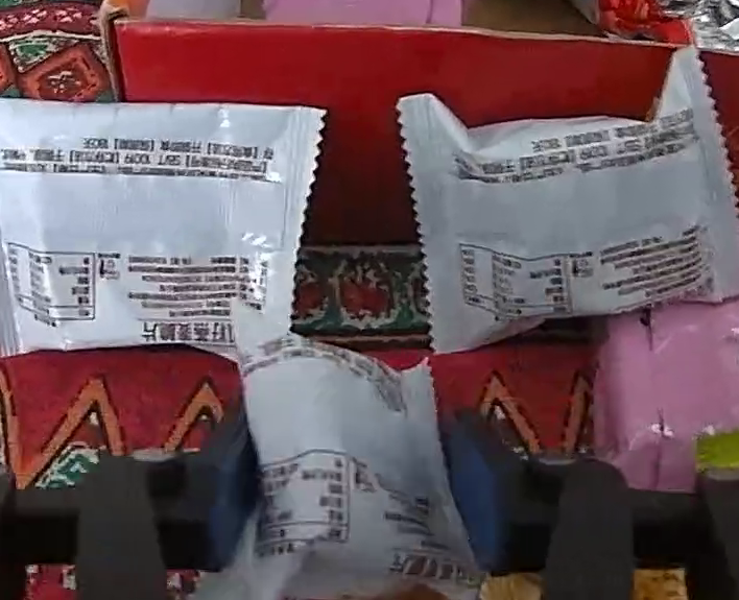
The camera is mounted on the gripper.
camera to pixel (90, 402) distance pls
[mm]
Around 173mm.
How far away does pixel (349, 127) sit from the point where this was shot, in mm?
Around 173mm.
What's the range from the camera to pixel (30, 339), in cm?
Around 17.3cm.
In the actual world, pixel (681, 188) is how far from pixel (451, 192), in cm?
Around 5.0cm.
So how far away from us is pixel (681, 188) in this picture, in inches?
Around 6.1in.
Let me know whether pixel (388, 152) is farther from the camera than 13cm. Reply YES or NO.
YES.
